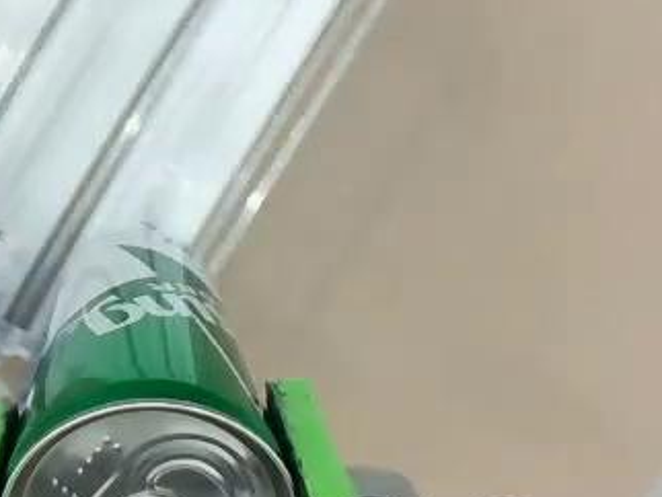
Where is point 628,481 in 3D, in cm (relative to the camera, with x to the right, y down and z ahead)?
(28.1, 21.3, 63.6)

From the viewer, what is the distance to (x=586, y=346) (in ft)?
1.917

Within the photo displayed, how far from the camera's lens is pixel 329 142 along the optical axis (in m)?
0.489

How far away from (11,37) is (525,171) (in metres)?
0.364

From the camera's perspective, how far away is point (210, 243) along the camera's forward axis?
1.576 feet

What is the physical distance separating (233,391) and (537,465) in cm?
53.8

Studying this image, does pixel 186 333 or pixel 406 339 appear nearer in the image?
pixel 186 333

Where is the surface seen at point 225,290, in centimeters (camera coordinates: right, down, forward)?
(-7.0, 2.8, 49.0)

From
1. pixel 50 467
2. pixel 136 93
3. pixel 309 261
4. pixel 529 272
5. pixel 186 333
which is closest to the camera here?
pixel 50 467

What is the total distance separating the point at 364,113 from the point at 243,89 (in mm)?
84

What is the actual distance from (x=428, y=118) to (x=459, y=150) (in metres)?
0.033

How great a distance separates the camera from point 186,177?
18.15 inches

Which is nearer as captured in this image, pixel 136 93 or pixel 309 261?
pixel 136 93

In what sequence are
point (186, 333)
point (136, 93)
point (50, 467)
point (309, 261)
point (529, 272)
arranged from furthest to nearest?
1. point (529, 272)
2. point (309, 261)
3. point (136, 93)
4. point (186, 333)
5. point (50, 467)

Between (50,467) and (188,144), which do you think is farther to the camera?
(188,144)

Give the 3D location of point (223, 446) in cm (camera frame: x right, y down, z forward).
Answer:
(-1.6, 3.1, 11.2)

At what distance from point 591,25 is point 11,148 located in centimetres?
42.0

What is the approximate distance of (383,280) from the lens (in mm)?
521

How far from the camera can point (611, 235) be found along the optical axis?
0.567 m

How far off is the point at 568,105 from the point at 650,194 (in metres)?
0.110

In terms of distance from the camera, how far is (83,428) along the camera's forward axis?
10.6cm

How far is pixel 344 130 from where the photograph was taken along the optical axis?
490 millimetres

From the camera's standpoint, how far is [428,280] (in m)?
0.530
